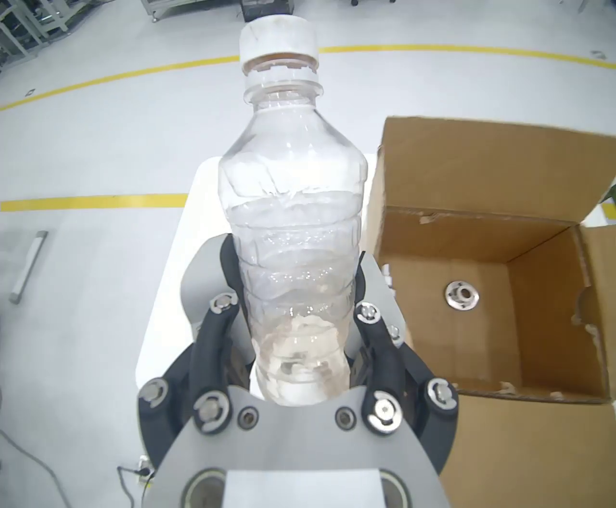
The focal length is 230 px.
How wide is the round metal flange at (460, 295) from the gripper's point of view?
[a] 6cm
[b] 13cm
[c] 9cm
[a]
